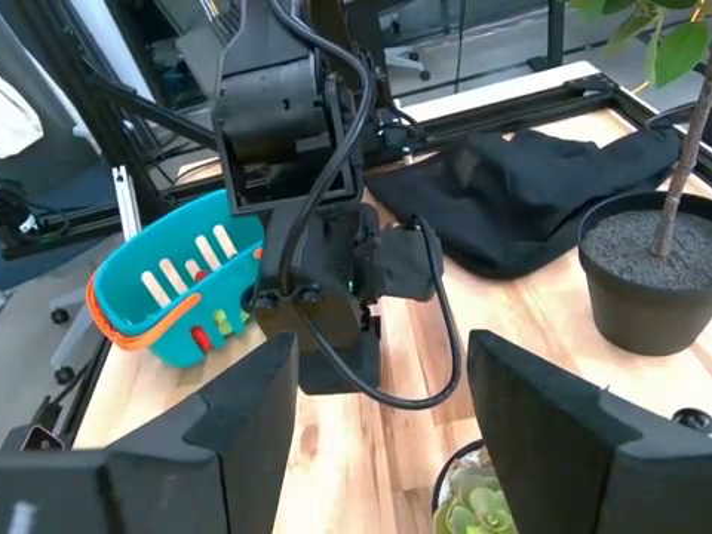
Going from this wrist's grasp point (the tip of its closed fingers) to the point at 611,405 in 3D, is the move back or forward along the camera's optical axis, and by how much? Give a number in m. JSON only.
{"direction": "back", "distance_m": 0.040}

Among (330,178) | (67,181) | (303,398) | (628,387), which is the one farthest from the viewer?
(67,181)

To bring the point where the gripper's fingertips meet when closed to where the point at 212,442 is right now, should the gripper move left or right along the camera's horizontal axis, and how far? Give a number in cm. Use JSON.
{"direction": "left", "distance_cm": 2.5}

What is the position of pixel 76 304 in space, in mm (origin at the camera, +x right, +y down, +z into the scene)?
(-1230, 166, 2067)

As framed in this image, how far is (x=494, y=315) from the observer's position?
483 millimetres

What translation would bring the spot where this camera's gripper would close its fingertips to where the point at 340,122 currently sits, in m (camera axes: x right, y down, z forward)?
(-0.016, -0.099, 0.159)

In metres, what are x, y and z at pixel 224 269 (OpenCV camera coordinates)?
(-0.127, 0.002, 0.462)

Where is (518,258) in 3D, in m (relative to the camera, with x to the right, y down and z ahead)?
(0.169, -0.008, 0.505)

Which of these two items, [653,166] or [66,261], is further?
[66,261]

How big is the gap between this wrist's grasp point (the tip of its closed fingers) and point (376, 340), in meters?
0.252

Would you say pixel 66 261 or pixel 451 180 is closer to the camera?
pixel 451 180

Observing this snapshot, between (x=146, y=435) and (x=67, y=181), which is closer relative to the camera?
(x=146, y=435)

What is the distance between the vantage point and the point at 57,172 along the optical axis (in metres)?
1.771

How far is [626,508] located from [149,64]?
4184 millimetres

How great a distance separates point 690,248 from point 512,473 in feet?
1.248

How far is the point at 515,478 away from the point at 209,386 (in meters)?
0.054

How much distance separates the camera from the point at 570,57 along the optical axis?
2930 millimetres

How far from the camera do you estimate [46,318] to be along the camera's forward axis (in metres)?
2.134

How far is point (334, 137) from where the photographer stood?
0.272 m

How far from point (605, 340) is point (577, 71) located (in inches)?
22.82

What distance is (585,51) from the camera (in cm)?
292.4

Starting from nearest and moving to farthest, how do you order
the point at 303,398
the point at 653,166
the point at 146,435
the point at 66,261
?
the point at 146,435
the point at 303,398
the point at 653,166
the point at 66,261

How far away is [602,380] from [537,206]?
205mm

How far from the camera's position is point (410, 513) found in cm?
36.0

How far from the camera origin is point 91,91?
0.637m

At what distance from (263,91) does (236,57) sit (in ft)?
0.094

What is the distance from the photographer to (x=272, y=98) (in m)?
0.265
